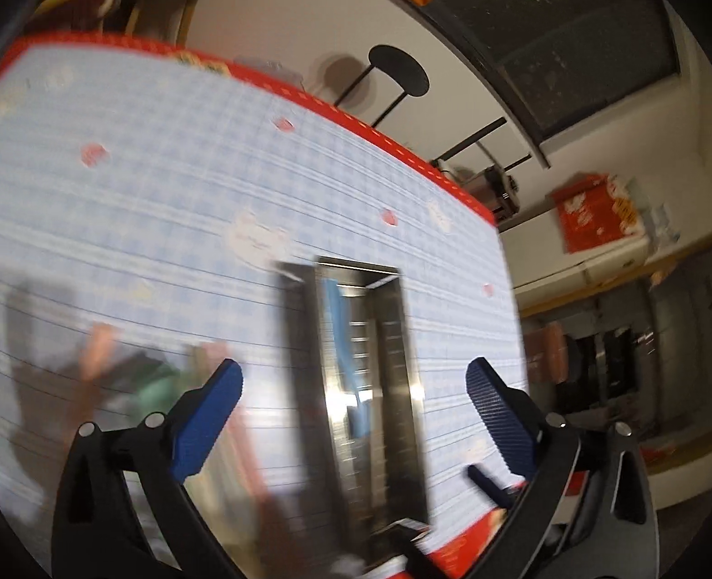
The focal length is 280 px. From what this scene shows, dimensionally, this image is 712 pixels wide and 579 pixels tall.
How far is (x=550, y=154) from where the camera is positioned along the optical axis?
1234 mm

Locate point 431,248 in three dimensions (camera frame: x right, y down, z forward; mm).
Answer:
(113, -61, 406)

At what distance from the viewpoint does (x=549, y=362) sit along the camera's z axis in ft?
2.793

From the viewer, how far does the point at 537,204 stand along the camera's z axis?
1689mm

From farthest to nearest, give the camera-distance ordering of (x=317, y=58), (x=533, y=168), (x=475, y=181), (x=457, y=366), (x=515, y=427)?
(x=533, y=168) → (x=475, y=181) → (x=317, y=58) → (x=457, y=366) → (x=515, y=427)

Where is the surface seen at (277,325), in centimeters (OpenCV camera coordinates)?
(-6.5, 3.0, 22.6)

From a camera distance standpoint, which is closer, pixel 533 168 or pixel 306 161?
pixel 306 161

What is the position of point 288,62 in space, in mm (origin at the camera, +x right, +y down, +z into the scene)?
(-262, -885, 806)

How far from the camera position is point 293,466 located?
0.631ft

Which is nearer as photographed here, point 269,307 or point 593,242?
point 269,307

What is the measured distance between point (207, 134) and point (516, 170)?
171.5 centimetres

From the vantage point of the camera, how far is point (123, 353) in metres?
0.141

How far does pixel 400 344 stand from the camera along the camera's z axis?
0.260 metres

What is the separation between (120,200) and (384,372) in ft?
0.964

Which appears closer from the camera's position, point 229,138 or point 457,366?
point 229,138

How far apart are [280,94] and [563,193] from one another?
75.56 inches

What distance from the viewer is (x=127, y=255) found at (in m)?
0.159

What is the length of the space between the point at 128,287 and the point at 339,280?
0.604 ft

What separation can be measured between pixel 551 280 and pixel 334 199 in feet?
5.546

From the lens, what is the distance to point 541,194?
1589mm

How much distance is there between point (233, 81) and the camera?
0.865 feet

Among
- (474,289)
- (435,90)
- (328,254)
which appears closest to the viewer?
(328,254)

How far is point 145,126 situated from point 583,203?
2.035 m
